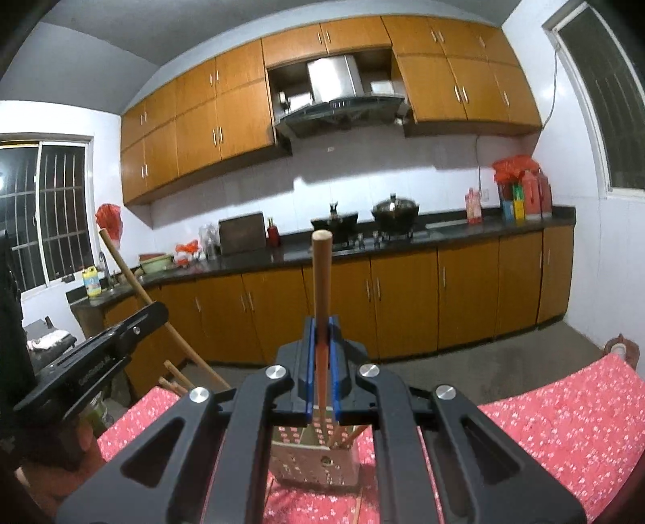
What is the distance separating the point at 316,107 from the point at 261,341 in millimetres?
1525

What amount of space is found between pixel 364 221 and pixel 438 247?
2.322 ft

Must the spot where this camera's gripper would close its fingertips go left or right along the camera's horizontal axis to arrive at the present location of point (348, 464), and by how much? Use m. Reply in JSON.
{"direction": "right", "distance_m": 0.030}

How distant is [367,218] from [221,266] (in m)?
1.11

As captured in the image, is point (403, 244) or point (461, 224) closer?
point (403, 244)

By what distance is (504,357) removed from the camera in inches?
45.65

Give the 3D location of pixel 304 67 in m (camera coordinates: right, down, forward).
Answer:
(-0.125, -1.443, 1.403)

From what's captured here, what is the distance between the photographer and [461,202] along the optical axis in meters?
1.69

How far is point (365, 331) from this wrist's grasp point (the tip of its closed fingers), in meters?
1.38

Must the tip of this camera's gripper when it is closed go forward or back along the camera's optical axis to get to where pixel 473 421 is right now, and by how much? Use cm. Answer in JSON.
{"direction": "back", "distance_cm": 7.8}

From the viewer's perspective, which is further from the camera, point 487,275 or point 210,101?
point 210,101

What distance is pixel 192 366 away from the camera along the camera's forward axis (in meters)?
1.72

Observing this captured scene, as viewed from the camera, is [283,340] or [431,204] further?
[431,204]

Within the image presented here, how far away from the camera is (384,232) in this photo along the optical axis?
5.120 ft

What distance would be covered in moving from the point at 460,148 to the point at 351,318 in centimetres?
155.6

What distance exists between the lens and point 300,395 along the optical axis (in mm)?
73

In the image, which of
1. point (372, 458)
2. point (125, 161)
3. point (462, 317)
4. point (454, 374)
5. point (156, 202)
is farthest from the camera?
point (156, 202)

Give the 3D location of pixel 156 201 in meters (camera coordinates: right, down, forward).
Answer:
(-1.722, -0.644, 2.116)

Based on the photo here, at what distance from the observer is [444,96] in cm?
121.8

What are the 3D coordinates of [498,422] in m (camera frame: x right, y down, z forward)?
(0.310, 0.280, 0.283)

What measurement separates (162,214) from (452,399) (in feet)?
8.90

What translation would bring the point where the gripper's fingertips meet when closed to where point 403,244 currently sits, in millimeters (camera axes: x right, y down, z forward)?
(444, -138, 1168)

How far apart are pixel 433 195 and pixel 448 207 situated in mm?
154

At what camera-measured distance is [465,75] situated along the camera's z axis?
1136mm

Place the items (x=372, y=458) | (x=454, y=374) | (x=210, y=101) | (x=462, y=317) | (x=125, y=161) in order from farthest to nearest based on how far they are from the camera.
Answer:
(x=125, y=161) → (x=210, y=101) → (x=462, y=317) → (x=454, y=374) → (x=372, y=458)

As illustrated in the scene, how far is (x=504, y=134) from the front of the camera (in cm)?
142.9

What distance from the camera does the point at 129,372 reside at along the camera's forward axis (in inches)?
44.92
